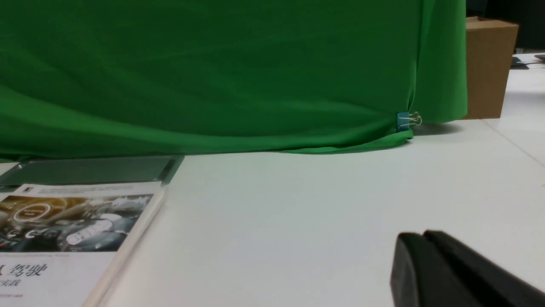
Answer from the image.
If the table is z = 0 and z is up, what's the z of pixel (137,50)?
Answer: roughly 17.0 centimeters
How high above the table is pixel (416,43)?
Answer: roughly 15.1 centimeters
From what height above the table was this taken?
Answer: roughly 25.6 centimeters
